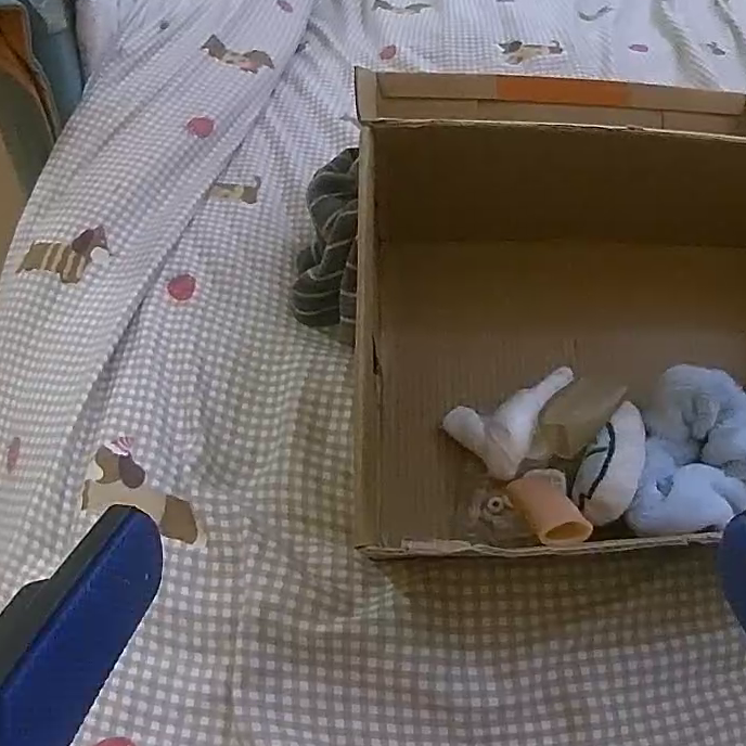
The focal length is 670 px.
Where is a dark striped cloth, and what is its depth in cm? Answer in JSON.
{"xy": [330, 249], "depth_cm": 39.4}
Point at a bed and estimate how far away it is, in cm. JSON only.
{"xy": [557, 716], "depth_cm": 24.4}
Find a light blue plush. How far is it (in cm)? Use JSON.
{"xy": [698, 445], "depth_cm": 31.5}
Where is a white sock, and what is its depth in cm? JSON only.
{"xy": [514, 417], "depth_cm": 31.1}
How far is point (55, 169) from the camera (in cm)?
49.1
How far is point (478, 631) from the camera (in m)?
0.267
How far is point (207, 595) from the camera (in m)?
0.275
